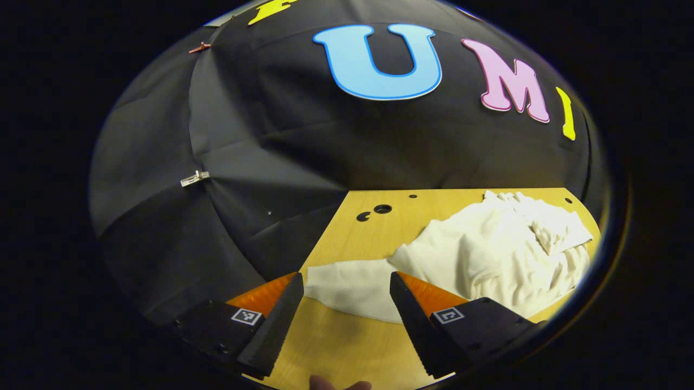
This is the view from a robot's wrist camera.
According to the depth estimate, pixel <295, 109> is 43.7 cm from the camera.
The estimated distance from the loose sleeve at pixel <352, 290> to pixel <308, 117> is 50.3 cm.
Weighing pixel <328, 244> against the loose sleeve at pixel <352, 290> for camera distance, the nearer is the loose sleeve at pixel <352, 290>.
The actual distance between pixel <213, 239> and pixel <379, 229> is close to 54.0 cm.
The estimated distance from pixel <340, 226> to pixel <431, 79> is 51.5 cm.
